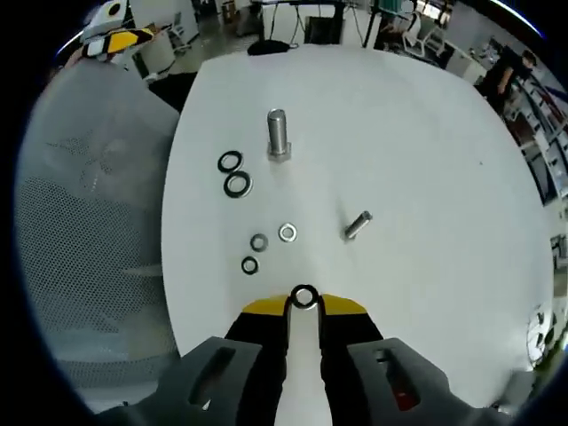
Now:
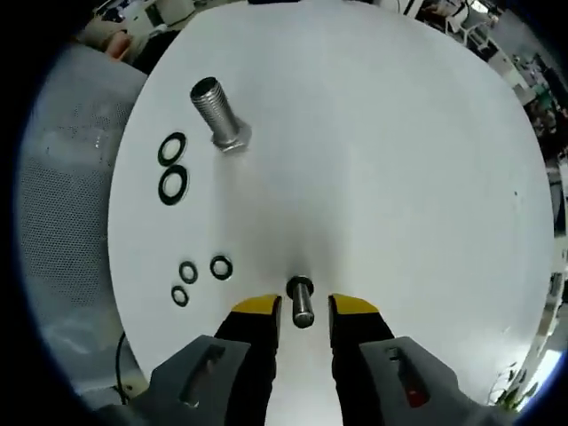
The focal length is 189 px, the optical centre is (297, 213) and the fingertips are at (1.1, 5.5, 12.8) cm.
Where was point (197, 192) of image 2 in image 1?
[259, 188]
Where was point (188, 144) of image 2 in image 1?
[244, 157]
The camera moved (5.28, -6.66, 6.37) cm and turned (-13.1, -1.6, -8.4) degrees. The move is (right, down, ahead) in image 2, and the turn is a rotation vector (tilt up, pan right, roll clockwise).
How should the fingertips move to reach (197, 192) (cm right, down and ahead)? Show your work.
Match in image 1: (259, 188)
Lens distortion: too large to triangulate
Estimated depth ~ 13.7 cm
Right of the camera ~ -8.1 cm
Down from the camera ~ -1.7 cm
Offset = (right, down, depth) - fingertips = (-8.1, -1.7, 13.7) - (1.1, 5.5, 12.8) = (-9.2, -7.2, 0.9) cm
Between the fingers? no
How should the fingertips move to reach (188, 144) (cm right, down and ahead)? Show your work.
Match in image 1: (244, 157)
Lens distortion: too large to triangulate
Estimated depth ~ 14.3 cm
Right of the camera ~ -9.9 cm
Down from the camera ~ -6.3 cm
Offset = (right, down, depth) - fingertips = (-9.9, -6.3, 14.3) - (1.1, 5.5, 12.8) = (-11.0, -11.8, 1.5) cm
Between the fingers? no
